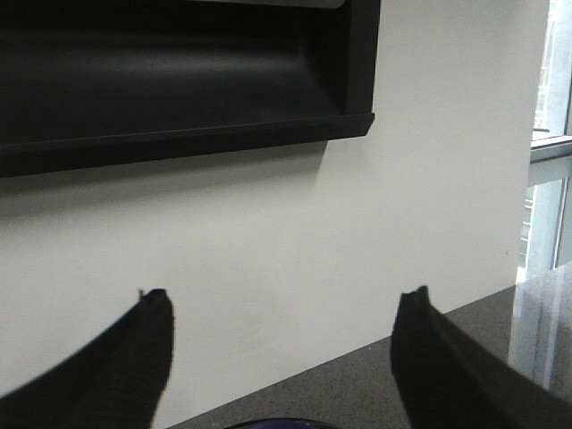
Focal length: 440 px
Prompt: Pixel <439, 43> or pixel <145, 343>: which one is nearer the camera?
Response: Pixel <145, 343>

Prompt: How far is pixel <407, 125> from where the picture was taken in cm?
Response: 56.0 cm

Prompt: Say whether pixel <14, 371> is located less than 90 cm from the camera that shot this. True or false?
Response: True

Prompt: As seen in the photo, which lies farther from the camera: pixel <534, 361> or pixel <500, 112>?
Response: Pixel <500, 112>

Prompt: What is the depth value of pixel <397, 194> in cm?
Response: 57.7 cm

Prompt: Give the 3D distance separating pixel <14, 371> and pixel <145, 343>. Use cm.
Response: 38.1 cm

